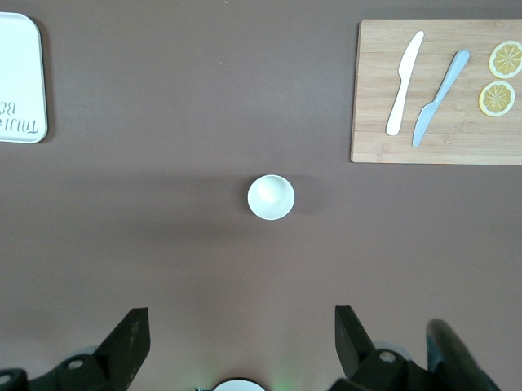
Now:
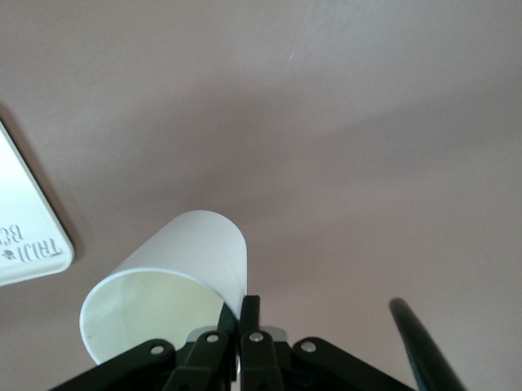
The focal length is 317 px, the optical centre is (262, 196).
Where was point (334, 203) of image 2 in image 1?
[221, 157]
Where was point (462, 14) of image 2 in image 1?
[309, 76]
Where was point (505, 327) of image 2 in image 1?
[306, 281]
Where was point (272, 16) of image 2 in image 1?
[216, 41]
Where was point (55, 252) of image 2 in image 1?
[32, 130]
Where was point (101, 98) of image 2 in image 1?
[108, 48]
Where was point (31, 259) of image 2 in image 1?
[12, 129]
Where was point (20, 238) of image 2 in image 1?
[13, 113]
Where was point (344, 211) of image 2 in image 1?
[226, 165]
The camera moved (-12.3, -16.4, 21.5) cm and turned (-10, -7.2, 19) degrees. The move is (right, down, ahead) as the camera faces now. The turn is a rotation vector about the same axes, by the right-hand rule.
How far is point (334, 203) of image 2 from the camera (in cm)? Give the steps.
Same point in image 1: (221, 157)
Lens distortion: small
With the camera's turn undone = (221, 157) rotated by (10, 7.2, -19) degrees = (240, 110)
Parallax in x = 240 − 334 = -94 px
Pixels from centre = 240 − 262 = -22 px
Depth = (focal length × move right − pixels from centre × move ahead) ÷ parallax = (317 × (-12.3) − (-22) × 21.5) ÷ (-94) = (-3899.1 − (-473)) ÷ (-94) = -3426.1 ÷ (-94) = 36.4 cm
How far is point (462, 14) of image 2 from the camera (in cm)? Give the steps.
Same point in image 1: (309, 76)
Lens distortion: small
With the camera's turn undone = (309, 76) rotated by (10, 7.2, -19) degrees = (300, -12)
Parallax in x = 300 − 462 = -162 px
Pixels from centre = 300 − 262 = 38 px
Depth = (focal length × move right − pixels from centre × move ahead) ÷ parallax = (317 × (-12.3) − 38 × 21.5) ÷ (-162) = (-3899.1 − 817) ÷ (-162) = -4716.1 ÷ (-162) = 29.1 cm
